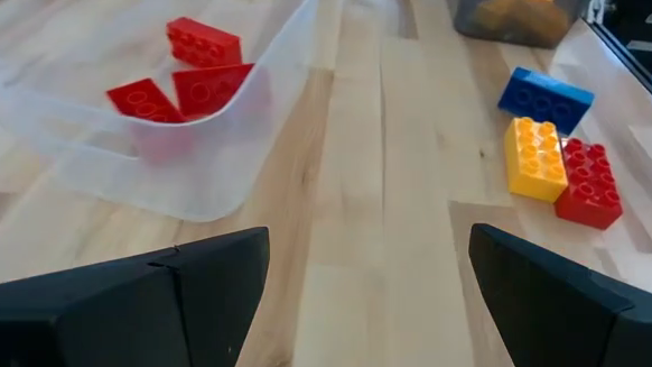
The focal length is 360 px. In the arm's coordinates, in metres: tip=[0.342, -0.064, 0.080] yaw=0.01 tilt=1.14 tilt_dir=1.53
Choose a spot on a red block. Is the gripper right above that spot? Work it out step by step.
Red block: at (587, 204)
Going straight down, the gripper lands at: (338, 351)
Offset right in the image ~ 0.158 m
Offset up in the image ~ 0.087 m
Image right, in the arm's axes = (cos(yaw), sin(yaw)) = (cos(0.01), sin(0.01)) = (1.000, 0.010)
Image up, in the arm's axes = (-sin(yaw), cos(yaw)) = (-0.010, 1.000)
Move = offset right * image right + offset up * image up = 0.158 * (1.000, 0.010) + 0.087 * (-0.010, 1.000) = (0.157, 0.089) m
Target = tip + move = (0.342, -0.064) + (0.157, 0.089) = (0.499, 0.025) m
Distance to move = sqrt(0.157**2 + 0.089**2) = 0.180 m
Lined up (within 0.02 m)? 0.180 >= 0.02, so no
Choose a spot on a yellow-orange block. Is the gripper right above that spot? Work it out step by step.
Yellow-orange block: at (536, 165)
Going straight down, the gripper lands at: (338, 351)
Offset right in the image ~ 0.133 m
Offset up in the image ~ 0.116 m
Image right, in the arm's axes = (cos(yaw), sin(yaw)) = (cos(0.01), sin(0.01)) = (1.000, 0.010)
Image up, in the arm's axes = (-sin(yaw), cos(yaw)) = (-0.010, 1.000)
Move = offset right * image right + offset up * image up = 0.133 * (1.000, 0.010) + 0.116 * (-0.010, 1.000) = (0.132, 0.117) m
Target = tip + move = (0.342, -0.064) + (0.132, 0.117) = (0.474, 0.053) m
Distance to move = sqrt(0.132**2 + 0.117**2) = 0.176 m
Lined up (within 0.02 m)? 0.176 >= 0.02, so no
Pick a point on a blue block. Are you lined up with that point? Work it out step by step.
Blue block: at (540, 98)
Going straight down, the gripper lands at: (338, 351)
Offset right in the image ~ 0.167 m
Offset up in the image ~ 0.195 m
Image right, in the arm's axes = (cos(yaw), sin(yaw)) = (cos(0.01), sin(0.01)) = (1.000, 0.010)
Image up, in the arm's axes = (-sin(yaw), cos(yaw)) = (-0.010, 1.000)
Move = offset right * image right + offset up * image up = 0.167 * (1.000, 0.010) + 0.195 * (-0.010, 1.000) = (0.165, 0.197) m
Target = tip + move = (0.342, -0.064) + (0.165, 0.197) = (0.507, 0.133) m
Distance to move = sqrt(0.165**2 + 0.197**2) = 0.257 m
Lined up (within 0.02 m)? 0.257 >= 0.02, so no
